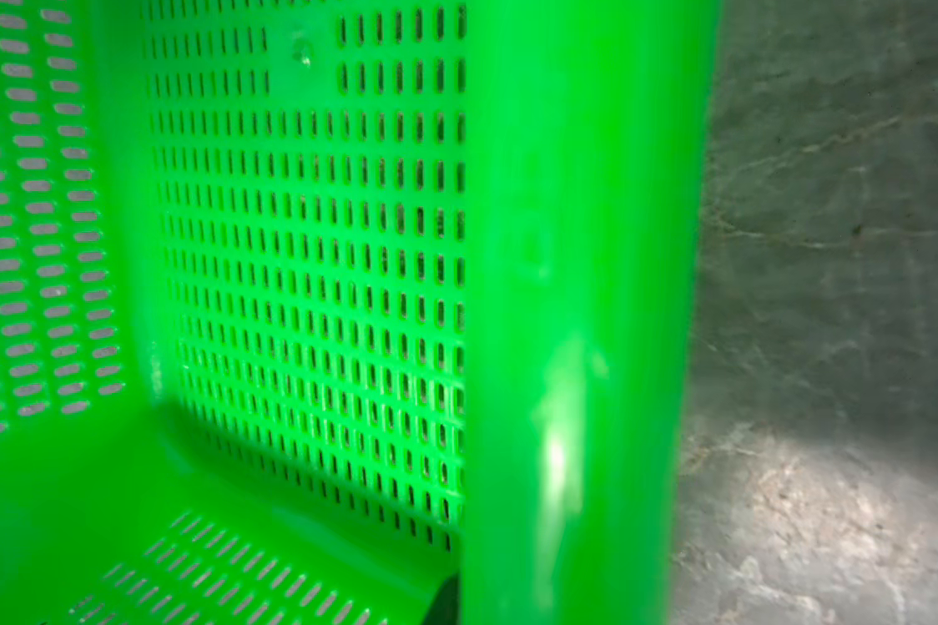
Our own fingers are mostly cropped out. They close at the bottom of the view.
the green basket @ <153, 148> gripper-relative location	13.1 cm left, 3.8 cm up, 14.3 cm forward
